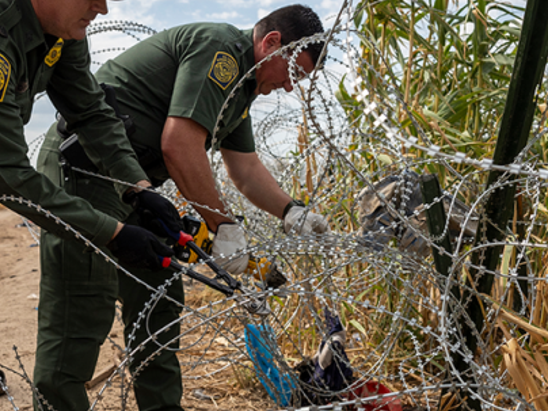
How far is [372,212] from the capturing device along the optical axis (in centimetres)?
298

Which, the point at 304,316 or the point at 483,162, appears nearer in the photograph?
the point at 483,162

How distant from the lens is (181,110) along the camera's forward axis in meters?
2.72

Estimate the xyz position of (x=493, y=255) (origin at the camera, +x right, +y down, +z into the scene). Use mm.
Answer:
(632, 146, 2062)

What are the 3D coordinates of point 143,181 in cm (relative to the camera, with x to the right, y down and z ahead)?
(-51, -9, 265)

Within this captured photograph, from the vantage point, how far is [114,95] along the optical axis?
2926 millimetres

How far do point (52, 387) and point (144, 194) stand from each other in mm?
797

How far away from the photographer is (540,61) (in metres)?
1.87

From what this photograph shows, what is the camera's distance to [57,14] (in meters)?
2.19

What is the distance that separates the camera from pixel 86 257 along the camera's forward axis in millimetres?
2476

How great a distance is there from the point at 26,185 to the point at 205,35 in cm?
117

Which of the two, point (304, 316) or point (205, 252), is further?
point (304, 316)

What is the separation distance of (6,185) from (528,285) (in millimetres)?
1587

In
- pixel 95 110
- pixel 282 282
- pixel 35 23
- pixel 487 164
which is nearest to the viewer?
pixel 487 164

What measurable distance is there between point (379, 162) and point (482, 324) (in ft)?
3.22

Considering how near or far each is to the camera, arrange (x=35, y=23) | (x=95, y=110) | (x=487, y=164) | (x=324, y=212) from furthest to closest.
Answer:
(x=324, y=212) > (x=95, y=110) > (x=35, y=23) > (x=487, y=164)

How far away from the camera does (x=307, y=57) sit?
3101 mm

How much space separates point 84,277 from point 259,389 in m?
1.49

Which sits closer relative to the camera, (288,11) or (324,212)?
(288,11)

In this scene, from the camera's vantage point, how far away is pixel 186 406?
11.6ft

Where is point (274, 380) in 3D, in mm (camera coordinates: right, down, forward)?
(1, 817, 3227)

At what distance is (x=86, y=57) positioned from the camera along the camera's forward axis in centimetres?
261

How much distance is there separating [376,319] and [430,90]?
110 centimetres
